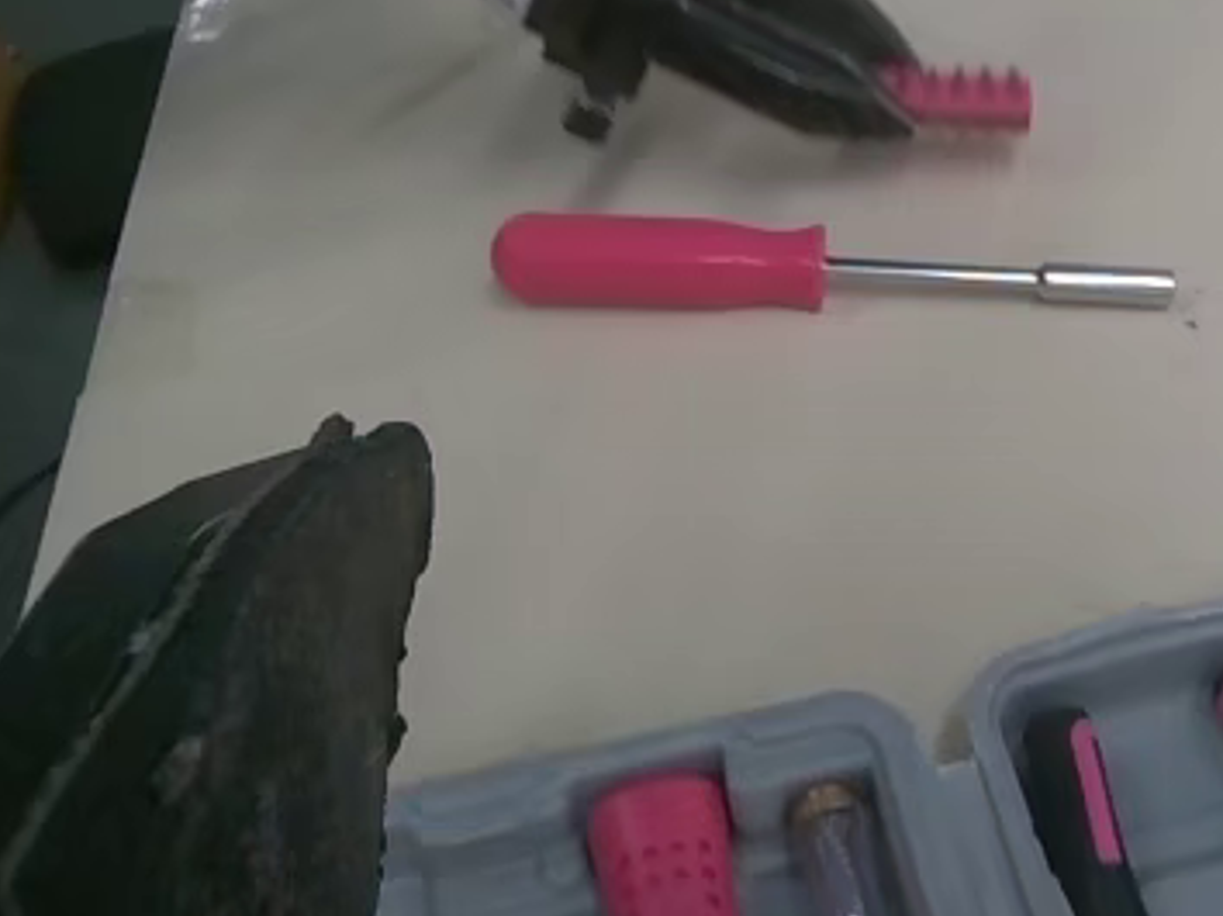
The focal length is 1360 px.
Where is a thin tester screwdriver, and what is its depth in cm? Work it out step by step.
Location: (551, 257)
Edge pixels: (492, 257), (1175, 284)
Apparent size = sqrt((1175 - 492)^2 + (284 - 257)^2) = 684 px
True size: about 17.6 cm
Distance = focal length * true size / apparent size = 1360 * 17.6 / 684 = 35.0 cm
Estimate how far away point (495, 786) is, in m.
0.241
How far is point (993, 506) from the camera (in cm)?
30.1
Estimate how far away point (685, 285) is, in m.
0.348
